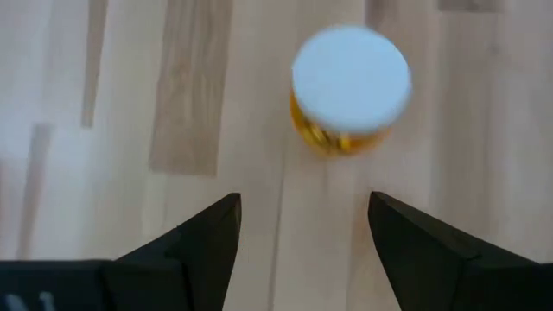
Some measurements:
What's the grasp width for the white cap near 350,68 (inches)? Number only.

1.7

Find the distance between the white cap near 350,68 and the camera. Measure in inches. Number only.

4.1

